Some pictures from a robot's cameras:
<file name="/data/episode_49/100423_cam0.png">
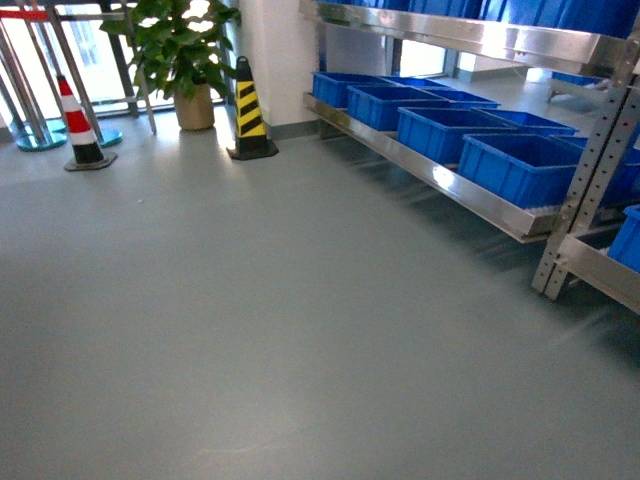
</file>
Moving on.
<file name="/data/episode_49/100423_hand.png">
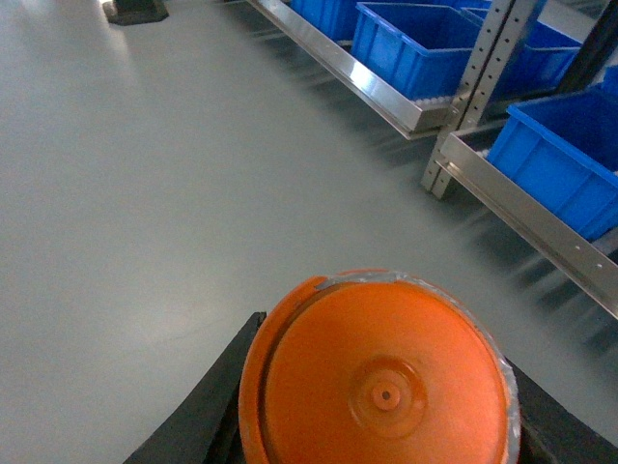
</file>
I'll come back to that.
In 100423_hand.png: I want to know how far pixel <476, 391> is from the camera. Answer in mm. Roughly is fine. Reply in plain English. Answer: Looks like 66 mm.
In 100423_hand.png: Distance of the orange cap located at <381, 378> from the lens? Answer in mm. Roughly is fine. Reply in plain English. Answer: Maybe 65 mm.
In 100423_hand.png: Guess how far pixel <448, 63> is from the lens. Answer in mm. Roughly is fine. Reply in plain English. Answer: Estimated at 1206 mm.
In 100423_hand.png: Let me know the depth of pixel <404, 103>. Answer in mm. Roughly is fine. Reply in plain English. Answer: Pixel <404, 103> sits about 1218 mm away.
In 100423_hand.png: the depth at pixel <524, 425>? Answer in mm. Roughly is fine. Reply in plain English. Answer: Around 61 mm.
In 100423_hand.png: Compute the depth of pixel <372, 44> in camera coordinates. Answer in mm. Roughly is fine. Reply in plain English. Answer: About 1299 mm from the camera.
